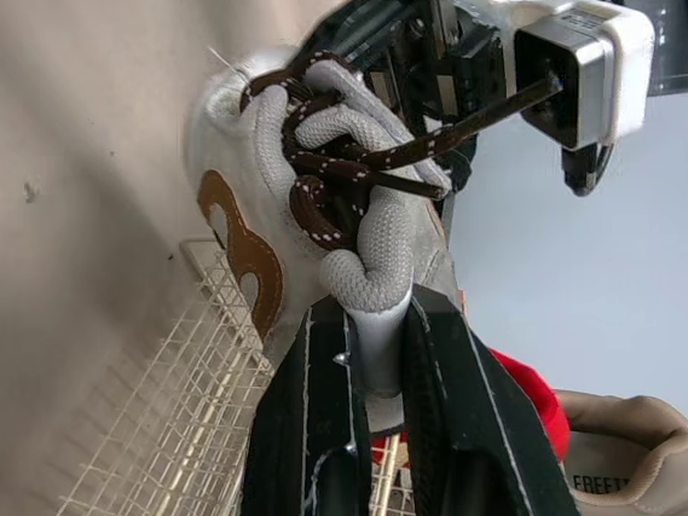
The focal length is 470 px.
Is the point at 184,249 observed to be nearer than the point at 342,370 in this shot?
No

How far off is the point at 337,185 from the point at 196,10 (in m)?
0.26

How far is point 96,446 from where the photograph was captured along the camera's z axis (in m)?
0.23

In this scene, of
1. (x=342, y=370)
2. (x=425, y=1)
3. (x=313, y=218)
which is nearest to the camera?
(x=342, y=370)

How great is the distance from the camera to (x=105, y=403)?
23.7 centimetres

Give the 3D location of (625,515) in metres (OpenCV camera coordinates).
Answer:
(0.152, 0.139, 0.256)

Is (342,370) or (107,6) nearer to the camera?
(342,370)

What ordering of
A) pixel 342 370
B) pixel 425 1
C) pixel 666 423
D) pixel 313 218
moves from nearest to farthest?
pixel 342 370, pixel 313 218, pixel 425 1, pixel 666 423

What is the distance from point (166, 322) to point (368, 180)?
0.22 metres

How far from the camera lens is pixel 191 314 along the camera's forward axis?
294 mm

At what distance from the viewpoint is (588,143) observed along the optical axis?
0.18 m

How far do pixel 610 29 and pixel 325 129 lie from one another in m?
0.12

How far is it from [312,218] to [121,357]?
0.20 meters

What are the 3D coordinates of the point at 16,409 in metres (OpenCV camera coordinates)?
(-0.138, 0.064, 0.194)

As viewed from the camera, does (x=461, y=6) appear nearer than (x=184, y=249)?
Yes

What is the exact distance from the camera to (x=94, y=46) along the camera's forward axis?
22.7 cm

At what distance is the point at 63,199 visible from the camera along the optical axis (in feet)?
0.70

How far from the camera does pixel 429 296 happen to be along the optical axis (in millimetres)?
84

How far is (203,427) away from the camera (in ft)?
0.99

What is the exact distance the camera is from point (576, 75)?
0.528ft

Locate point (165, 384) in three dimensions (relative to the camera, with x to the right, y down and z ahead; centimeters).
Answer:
(-10.5, 7.4, 27.1)

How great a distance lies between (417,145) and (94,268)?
193 mm
